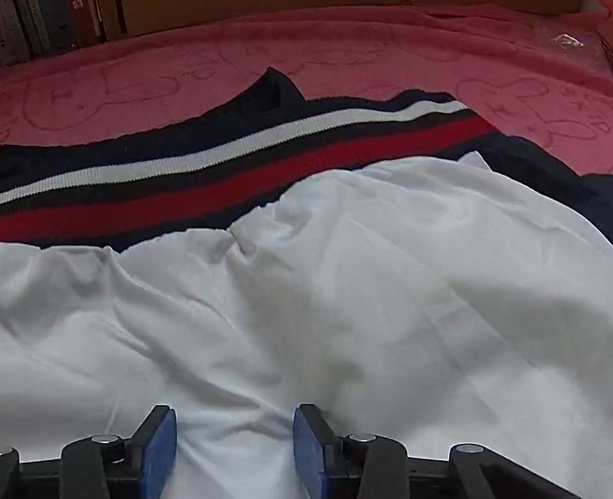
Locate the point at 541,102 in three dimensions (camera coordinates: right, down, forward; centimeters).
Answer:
(17.6, -11.1, 32.4)

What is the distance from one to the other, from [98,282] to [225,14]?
256 millimetres

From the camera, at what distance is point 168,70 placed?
0.302 metres

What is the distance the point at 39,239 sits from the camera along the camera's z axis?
16.4 centimetres

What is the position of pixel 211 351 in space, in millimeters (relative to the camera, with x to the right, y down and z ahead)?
(-31, 34, 157)

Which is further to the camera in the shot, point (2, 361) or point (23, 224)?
point (23, 224)

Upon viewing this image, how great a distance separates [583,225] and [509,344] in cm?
6.4

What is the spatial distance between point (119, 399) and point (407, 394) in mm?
88

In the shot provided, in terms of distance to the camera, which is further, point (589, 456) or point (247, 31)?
point (247, 31)

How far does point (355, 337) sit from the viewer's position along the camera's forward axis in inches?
5.60

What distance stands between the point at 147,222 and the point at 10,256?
5.5 centimetres

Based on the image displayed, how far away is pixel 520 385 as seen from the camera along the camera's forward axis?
0.139 metres

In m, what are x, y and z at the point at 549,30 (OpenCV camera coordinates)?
(0.244, -0.218, 0.406)

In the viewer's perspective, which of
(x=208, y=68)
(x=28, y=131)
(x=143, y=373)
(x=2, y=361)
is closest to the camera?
(x=2, y=361)

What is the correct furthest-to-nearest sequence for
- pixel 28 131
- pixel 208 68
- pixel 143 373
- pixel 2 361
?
pixel 208 68
pixel 28 131
pixel 143 373
pixel 2 361

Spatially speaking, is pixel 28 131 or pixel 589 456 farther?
pixel 28 131

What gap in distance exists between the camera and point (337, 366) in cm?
14.2

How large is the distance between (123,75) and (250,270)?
0.676ft

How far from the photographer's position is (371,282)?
150mm

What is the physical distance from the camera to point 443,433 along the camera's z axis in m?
0.136

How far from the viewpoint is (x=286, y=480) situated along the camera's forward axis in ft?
0.444

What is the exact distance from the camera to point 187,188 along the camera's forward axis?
19.0cm

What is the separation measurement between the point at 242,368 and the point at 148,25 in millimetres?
278
